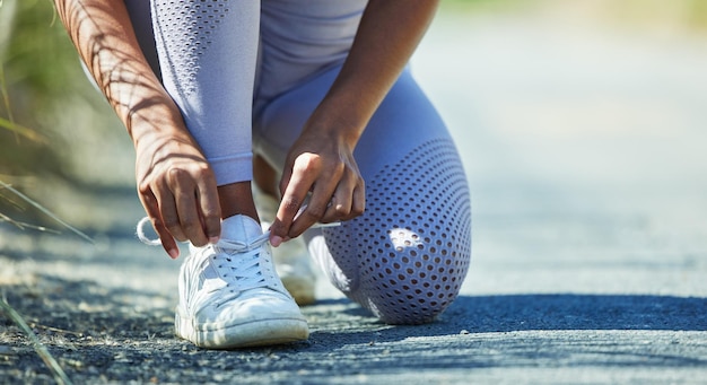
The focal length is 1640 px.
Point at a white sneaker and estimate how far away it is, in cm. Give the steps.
Position in the image: (236, 292)
Edge pixels: (212, 245), (261, 344)
Apparent size = √((261 - 212)² + (344 - 245)²) = 110 px
Actual size ≈ 10.5 cm
Distance = focal length × actual size / apparent size = 1640 × 10.5 / 110 = 156.5 cm
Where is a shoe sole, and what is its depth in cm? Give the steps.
Position in the image: (244, 333)
Edge pixels: (177, 334), (308, 332)
Apparent size = √((308 - 177)² + (334 - 332)²) = 131 px
Actual size ≈ 12.1 cm
Distance = focal length × actual size / apparent size = 1640 × 12.1 / 131 = 151.5 cm
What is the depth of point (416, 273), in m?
1.680
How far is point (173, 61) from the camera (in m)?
1.604
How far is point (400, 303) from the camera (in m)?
1.692
